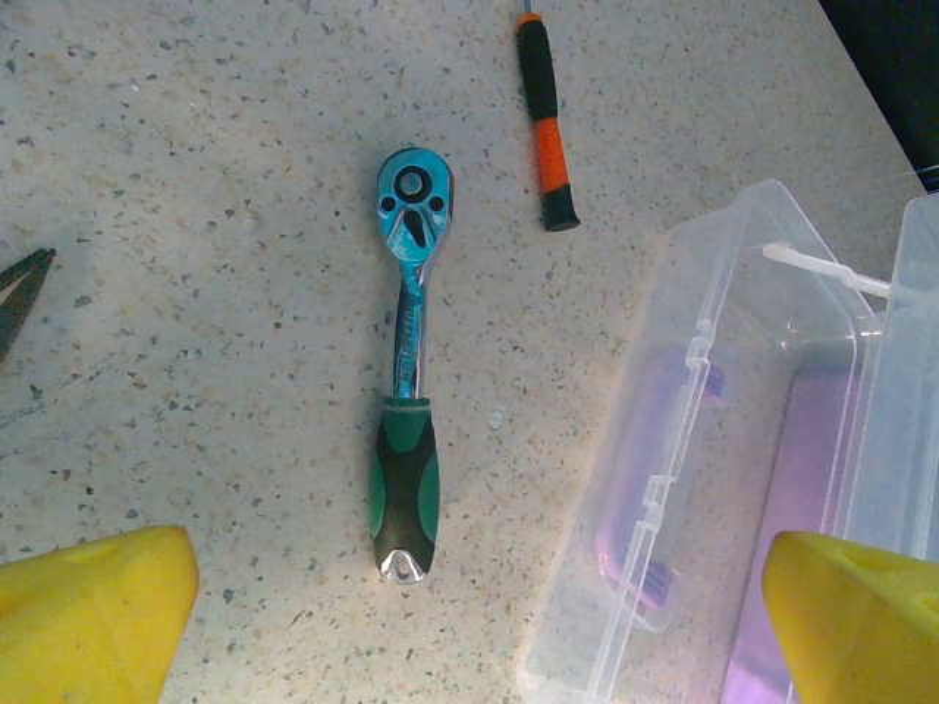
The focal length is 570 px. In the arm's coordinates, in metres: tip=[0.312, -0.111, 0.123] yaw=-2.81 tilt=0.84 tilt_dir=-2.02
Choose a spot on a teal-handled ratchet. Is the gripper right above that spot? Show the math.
Teal-handled ratchet: at (407, 367)
Spot straight below the gripper: (263, 480)
Offset right in the image ≈ 0.042 m
Offset up in the image ≈ 0.037 m
Image right, in the arm's axes = (cos(yaw), sin(yaw)) = (cos(-2.81), sin(-2.81)) = (-0.946, -0.326)
Image up, in the arm's axes = (-sin(yaw), cos(yaw)) = (0.326, -0.946)
Move = offset right · image right + offset up · image up = 0.042 · (-0.946, -0.326) + 0.037 · (0.326, -0.946) = (-0.028, -0.049) m
Target = tip + move = (0.312, -0.111) + (-0.028, -0.049) = (0.284, -0.160) m
Length of the move = √((-0.028)² + (-0.049)²) = 0.056 m
Lined up (within 0.02 m)? 0.056 ≥ 0.02, so no
